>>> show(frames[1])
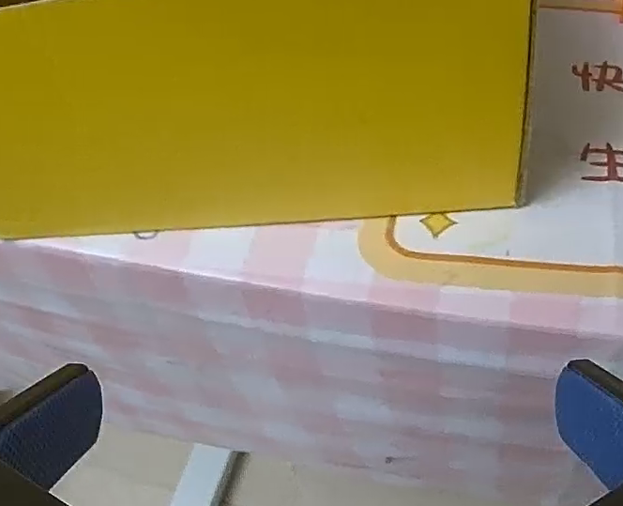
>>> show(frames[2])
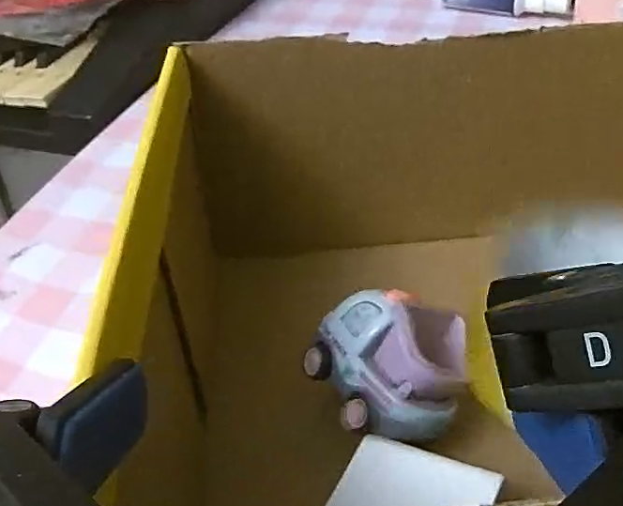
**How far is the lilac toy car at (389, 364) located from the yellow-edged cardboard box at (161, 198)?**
9.6 cm

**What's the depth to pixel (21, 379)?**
29.8 cm

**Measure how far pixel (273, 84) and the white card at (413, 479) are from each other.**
16.9 cm

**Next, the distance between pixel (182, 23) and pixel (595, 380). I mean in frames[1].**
17.1 cm

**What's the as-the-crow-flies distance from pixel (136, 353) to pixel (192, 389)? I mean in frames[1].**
3.6 cm

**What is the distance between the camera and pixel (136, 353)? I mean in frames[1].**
35.3 cm

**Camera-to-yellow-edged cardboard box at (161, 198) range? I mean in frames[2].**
22.4 cm

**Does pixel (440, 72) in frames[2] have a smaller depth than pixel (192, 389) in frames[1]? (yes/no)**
yes

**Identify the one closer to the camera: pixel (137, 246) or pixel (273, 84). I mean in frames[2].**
pixel (137, 246)

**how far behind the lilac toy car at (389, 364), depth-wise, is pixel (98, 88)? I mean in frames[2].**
24.3 cm

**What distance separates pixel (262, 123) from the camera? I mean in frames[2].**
30.1 cm

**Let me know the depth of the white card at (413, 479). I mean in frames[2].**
22.7 cm

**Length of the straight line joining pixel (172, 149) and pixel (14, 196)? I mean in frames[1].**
8.0 cm

